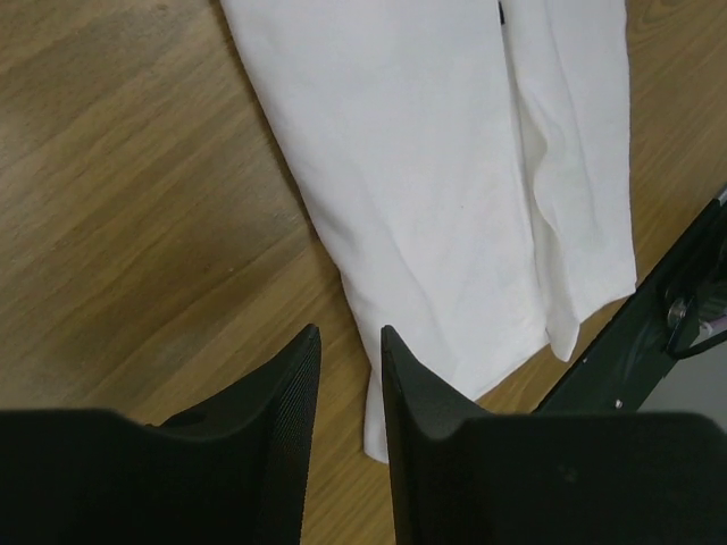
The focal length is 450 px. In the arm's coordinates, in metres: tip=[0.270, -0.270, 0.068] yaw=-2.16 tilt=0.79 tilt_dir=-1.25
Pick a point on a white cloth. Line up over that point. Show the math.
White cloth: at (478, 237)
Where the gripper would land: (287, 292)
Offset right in the picture: about 0.106 m
Offset up in the picture: about 0.014 m
Picture right, in the arm's axes = (cos(yaw), sin(yaw)) = (cos(-2.16), sin(-2.16)) = (-0.556, -0.831)
Picture up, in the arm's axes = (-sin(yaw), cos(yaw)) = (0.831, -0.556)
Move = offset right * picture right + offset up * picture up = 0.106 * (-0.556, -0.831) + 0.014 * (0.831, -0.556) = (-0.047, -0.096) m
Target = tip + move = (0.270, -0.270) + (-0.047, -0.096) = (0.223, -0.366) m
Distance to move = sqrt((-0.047)^2 + (-0.096)^2) = 0.107 m
Lined up before the move (within 0.02 m)? 0.107 >= 0.02, so no
